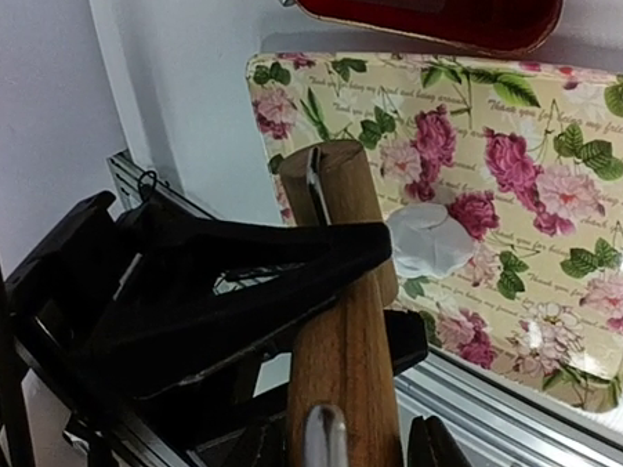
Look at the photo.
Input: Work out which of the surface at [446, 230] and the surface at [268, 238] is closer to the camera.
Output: surface at [268, 238]
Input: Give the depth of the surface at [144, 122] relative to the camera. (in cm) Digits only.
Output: 61.4
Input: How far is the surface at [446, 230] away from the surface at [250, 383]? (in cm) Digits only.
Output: 14.5
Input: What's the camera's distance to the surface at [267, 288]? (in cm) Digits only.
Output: 11.5
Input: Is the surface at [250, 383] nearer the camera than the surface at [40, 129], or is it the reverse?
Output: surface at [250, 383]
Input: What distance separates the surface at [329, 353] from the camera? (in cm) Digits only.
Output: 10.1
